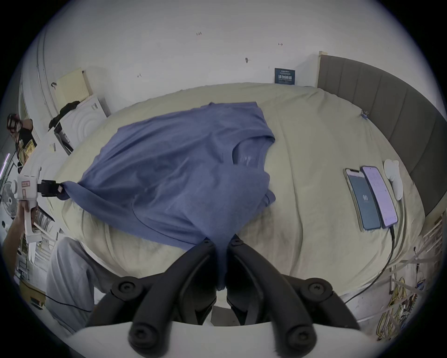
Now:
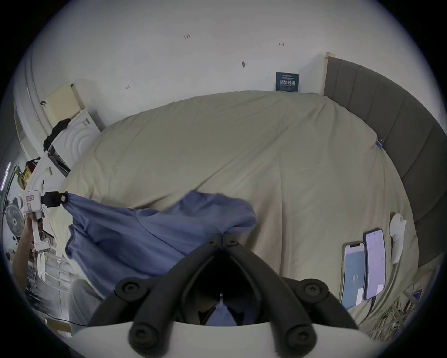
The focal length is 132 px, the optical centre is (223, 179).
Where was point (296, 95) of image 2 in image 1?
[292, 86]
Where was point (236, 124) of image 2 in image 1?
[241, 98]
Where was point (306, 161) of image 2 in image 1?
[299, 117]
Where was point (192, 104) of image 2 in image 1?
[200, 89]
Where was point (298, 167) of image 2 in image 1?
[293, 119]
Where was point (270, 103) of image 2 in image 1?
[269, 88]
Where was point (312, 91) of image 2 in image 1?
[307, 84]
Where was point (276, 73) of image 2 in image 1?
[275, 69]
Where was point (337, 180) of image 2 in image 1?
[327, 129]
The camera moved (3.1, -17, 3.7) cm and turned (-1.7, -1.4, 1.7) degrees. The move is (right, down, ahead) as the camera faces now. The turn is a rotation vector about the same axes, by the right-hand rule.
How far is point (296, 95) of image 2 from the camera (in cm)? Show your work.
In image 1: (292, 86)
Lens distortion: too large to triangulate
Depth ≈ 60.1 cm
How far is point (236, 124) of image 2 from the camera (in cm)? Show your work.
In image 1: (241, 98)
Lens distortion: too large to triangulate
Depth ≈ 45.0 cm
